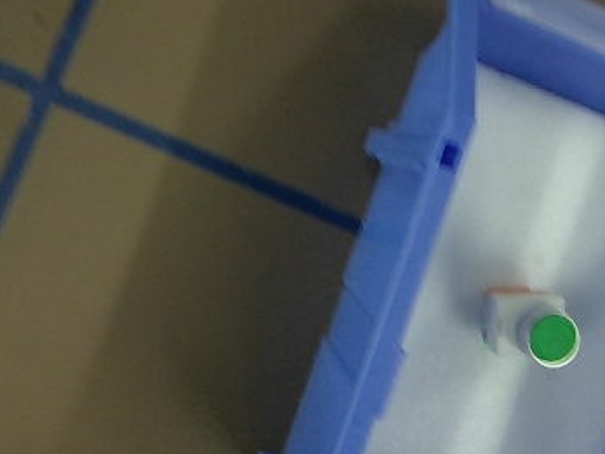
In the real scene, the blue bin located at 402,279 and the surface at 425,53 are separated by 0.173 m, point to point.
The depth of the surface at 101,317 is 0.452 m.
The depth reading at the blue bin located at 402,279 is 0.333 m.
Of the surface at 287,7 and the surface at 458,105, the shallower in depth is the surface at 458,105.
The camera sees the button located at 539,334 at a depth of 0.426 m.
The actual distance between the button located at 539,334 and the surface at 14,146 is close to 0.295 m.
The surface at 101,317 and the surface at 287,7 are 0.198 m apart.
